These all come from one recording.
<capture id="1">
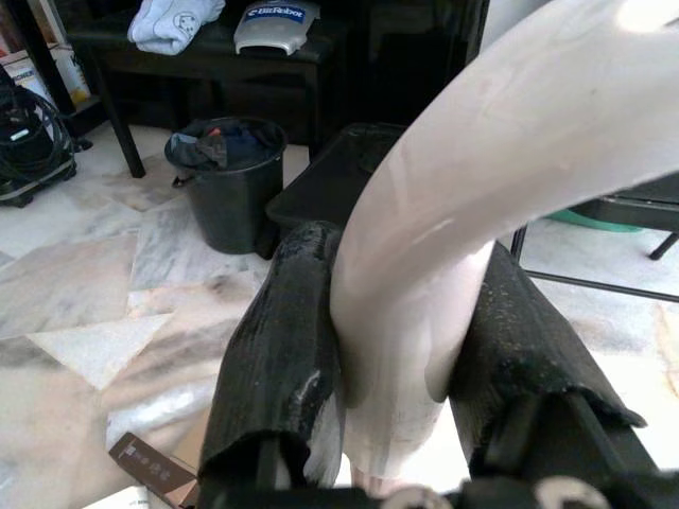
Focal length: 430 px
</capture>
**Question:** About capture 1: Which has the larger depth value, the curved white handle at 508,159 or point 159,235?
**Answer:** Point 159,235

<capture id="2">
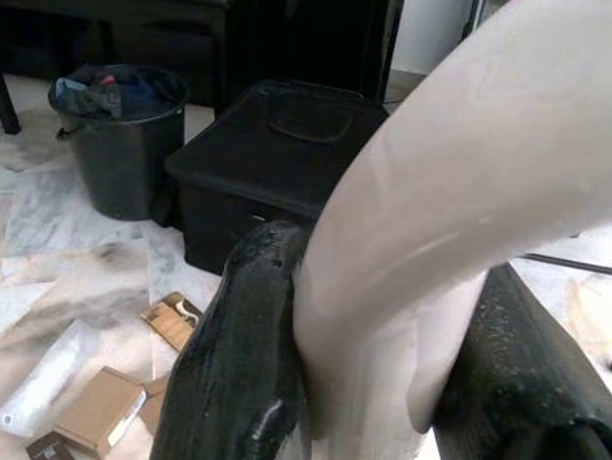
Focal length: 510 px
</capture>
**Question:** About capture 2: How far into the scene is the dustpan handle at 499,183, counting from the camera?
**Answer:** 2.6 inches

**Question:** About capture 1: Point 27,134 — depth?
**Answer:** 45.4 inches

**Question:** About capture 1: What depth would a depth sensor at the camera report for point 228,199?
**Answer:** 37.0 inches

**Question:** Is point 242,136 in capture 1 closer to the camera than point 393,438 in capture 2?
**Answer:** No

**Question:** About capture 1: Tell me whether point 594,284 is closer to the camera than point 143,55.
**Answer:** Yes

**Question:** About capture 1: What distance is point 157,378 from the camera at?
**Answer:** 32.7 inches

